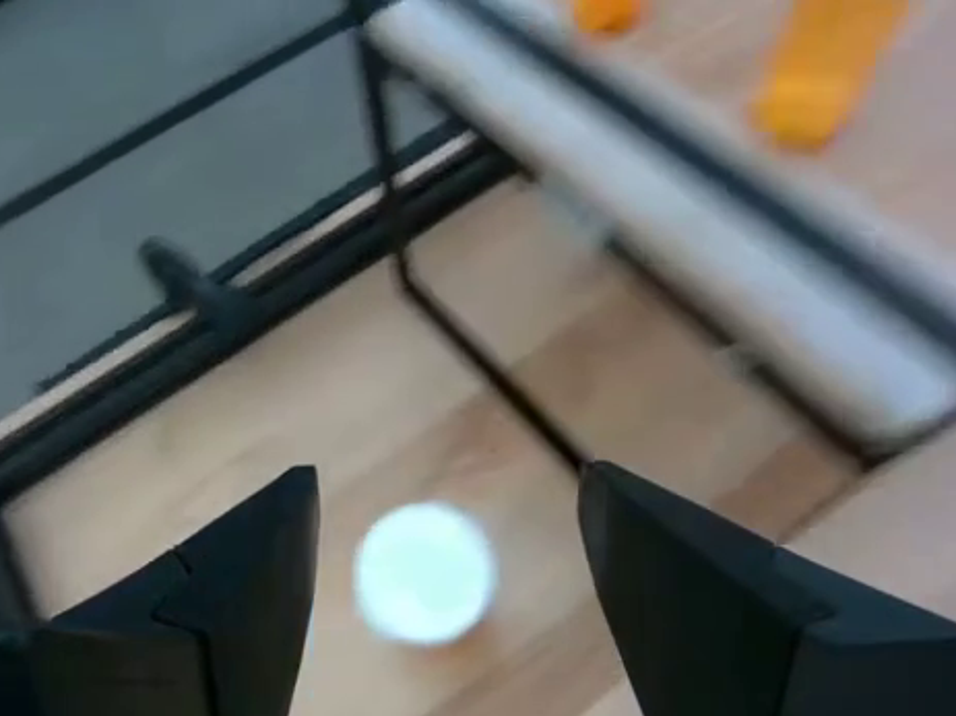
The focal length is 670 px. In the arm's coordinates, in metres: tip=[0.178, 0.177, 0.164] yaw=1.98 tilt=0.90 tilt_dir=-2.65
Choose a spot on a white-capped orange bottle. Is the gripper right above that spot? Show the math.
White-capped orange bottle: at (426, 574)
Going straight down, the gripper lands at: (462, 631)
Offset right in the image ≈ -0.010 m
Offset up in the image ≈ 0.016 m
Image right, in the arm's axes = (cos(yaw), sin(yaw)) = (cos(1.98), sin(1.98)) = (-0.398, 0.917)
Image up, in the arm's axes = (-sin(yaw), cos(yaw)) = (-0.917, -0.398)
Move = offset right × image right + offset up × image up = -0.010 × (-0.398, 0.917) + 0.016 × (-0.917, -0.398) = (-0.011, -0.016) m
Goal = tip + move = (0.178, 0.177) + (-0.011, -0.016) = (0.167, 0.161) m
Distance to move = √((-0.011)² + (-0.016)²) = 0.019 m
Lined up (within 0.02 m)? 0.019 < 0.02, so yes
